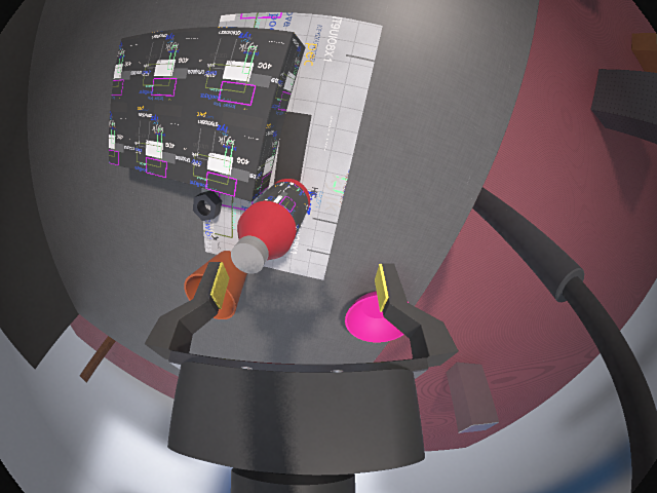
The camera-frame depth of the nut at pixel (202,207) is 33.0 centimeters.
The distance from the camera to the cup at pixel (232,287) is 31.7 centimeters.
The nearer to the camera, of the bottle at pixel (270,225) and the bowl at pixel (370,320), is the bottle.
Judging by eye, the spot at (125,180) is 32.4 centimeters from the camera.
